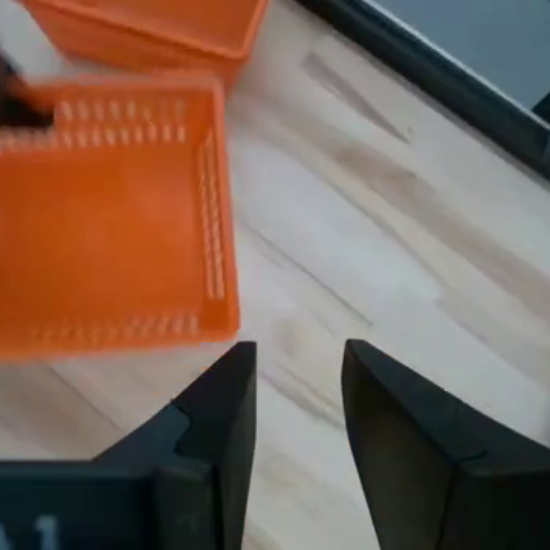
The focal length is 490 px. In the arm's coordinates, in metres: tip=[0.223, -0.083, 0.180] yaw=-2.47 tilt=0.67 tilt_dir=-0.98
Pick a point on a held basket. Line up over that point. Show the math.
Held basket: pixel (35, 222)
Where the gripper would land: (252, 408)
Gap right in the image ≈ -0.139 m
Gap up in the image ≈ 0.112 m
Image right, in the arm's axes = (cos(yaw), sin(yaw)) = (cos(-2.47), sin(-2.47)) = (-0.783, -0.622)
Image up, in the arm's axes = (-sin(yaw), cos(yaw)) = (0.622, -0.783)
Move = gap right · image right + gap up · image up = -0.139 · (-0.783, -0.622) + 0.112 · (0.622, -0.783) = (0.179, -0.001) m
Goal = tip + move = (0.223, -0.083) + (0.179, -0.001) = (0.402, -0.084) m
Length of the move = √(0.179² + (-0.001)²) = 0.179 m
Lined up before moving (within 0.02 m)? 0.179 ≥ 0.02, so no
